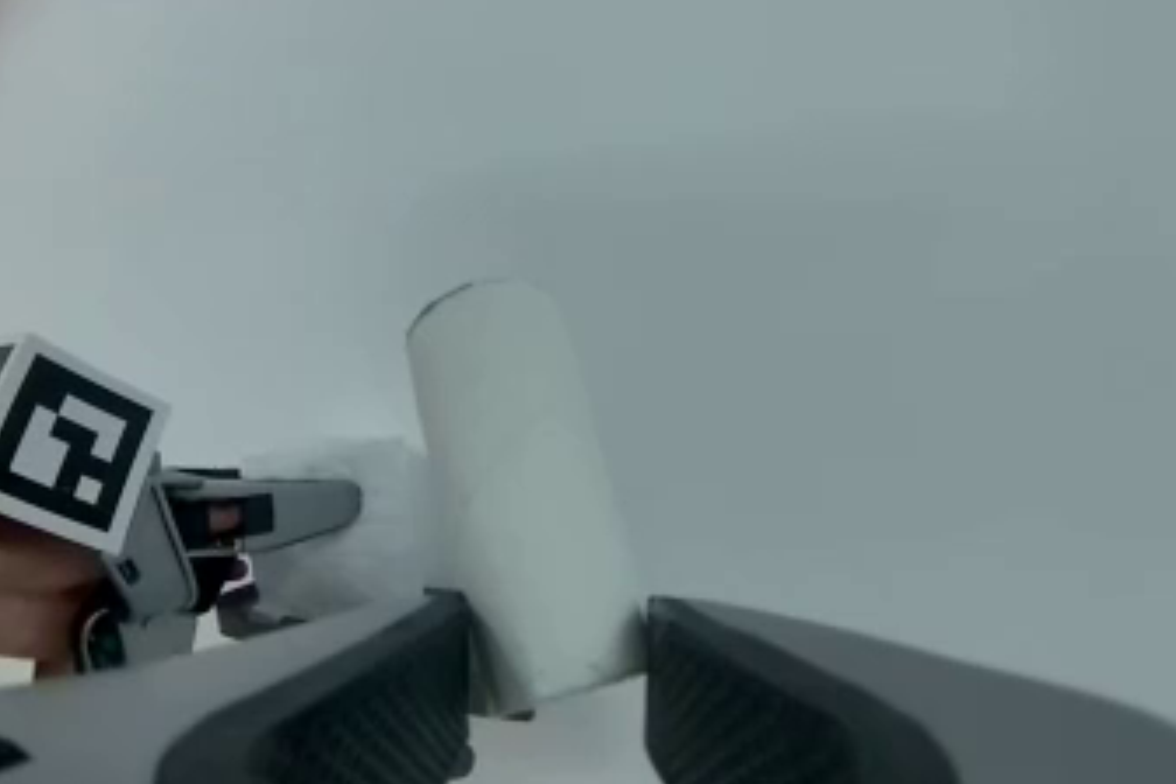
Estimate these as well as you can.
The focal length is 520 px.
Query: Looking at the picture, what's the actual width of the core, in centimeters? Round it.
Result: 4 centimetres.
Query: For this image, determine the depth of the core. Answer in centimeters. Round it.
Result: 11 centimetres.
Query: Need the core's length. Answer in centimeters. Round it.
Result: 10 centimetres.
